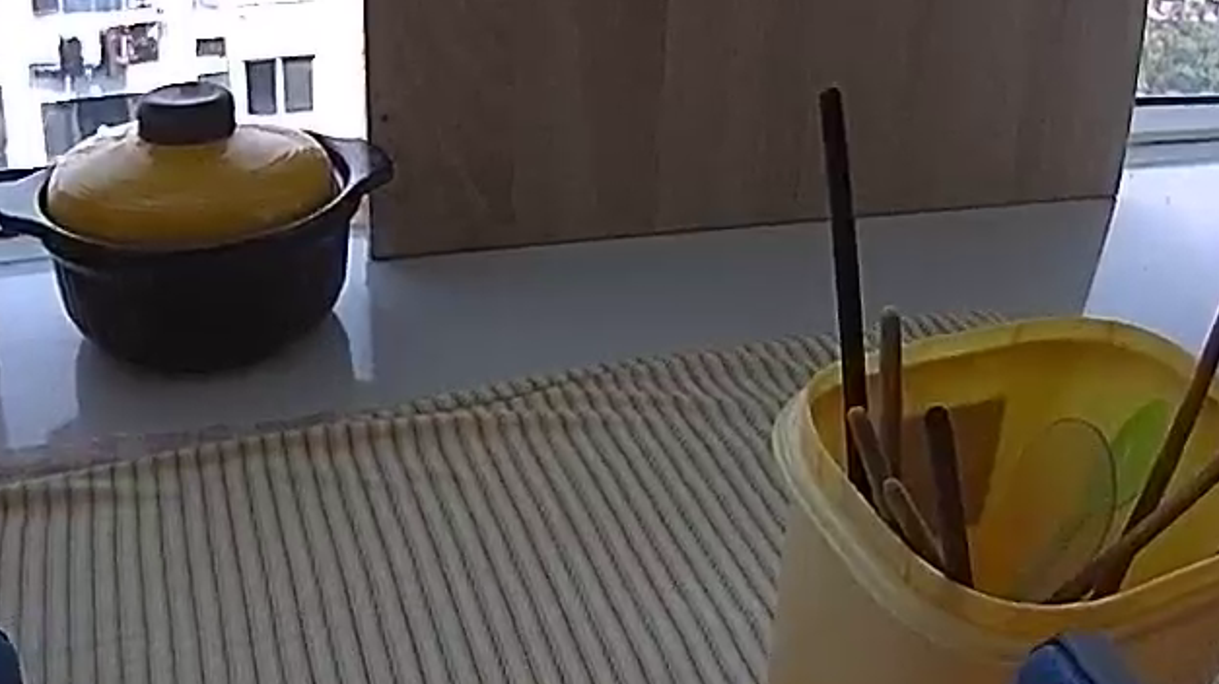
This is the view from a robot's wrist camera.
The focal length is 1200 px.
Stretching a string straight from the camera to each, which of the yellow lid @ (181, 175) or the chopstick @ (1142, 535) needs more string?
the yellow lid
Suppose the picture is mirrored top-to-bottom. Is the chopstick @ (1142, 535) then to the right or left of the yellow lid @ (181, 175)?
right
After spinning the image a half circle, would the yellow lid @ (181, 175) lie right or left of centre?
right
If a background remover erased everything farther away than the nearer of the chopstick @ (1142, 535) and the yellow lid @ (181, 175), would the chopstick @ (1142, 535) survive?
yes
